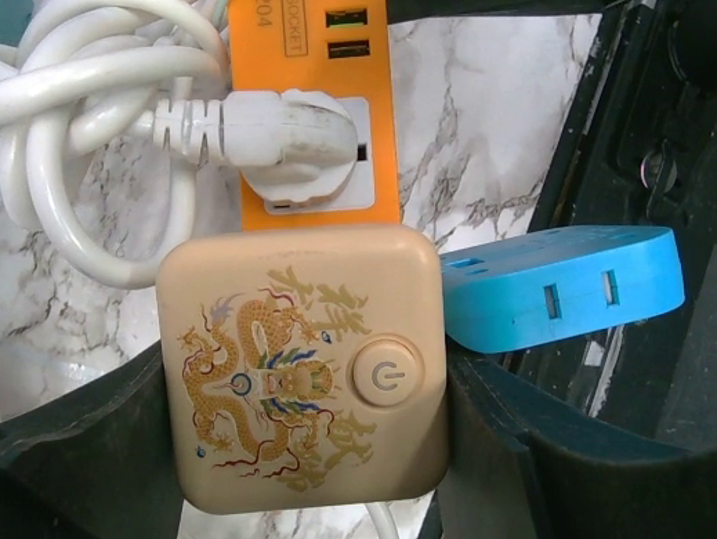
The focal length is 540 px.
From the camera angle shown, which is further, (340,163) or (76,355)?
(76,355)

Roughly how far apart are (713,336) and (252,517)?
343mm

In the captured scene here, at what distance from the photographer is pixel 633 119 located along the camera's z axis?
0.356 metres

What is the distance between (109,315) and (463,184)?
8.16 inches

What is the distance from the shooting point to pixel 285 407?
0.104 meters

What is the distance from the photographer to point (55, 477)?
6.8cm

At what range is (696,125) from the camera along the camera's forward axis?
1.216ft

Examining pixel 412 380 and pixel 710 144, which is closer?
pixel 412 380

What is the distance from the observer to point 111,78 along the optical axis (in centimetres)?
12.5

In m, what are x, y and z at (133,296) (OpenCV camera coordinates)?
(-0.112, 0.013, 0.264)

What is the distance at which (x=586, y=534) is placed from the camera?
2.24 inches

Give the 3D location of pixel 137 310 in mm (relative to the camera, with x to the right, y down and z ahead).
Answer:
(-110, 20, 266)

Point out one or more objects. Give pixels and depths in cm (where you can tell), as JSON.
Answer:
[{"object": "coiled white cord", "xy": [79, 125]}, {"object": "blue block", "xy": [562, 290], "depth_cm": 11.2}, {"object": "white plug", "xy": [293, 145], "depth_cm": 13.5}, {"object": "beige dragon-printed socket cube", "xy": [300, 366], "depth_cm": 10.3}]

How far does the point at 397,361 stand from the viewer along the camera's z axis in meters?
0.103

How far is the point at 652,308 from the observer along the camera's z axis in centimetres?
11.3

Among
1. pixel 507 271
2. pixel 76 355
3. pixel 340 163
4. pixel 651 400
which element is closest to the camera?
pixel 507 271

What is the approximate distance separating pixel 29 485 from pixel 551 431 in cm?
6.8

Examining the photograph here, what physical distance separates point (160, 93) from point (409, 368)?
9.4cm
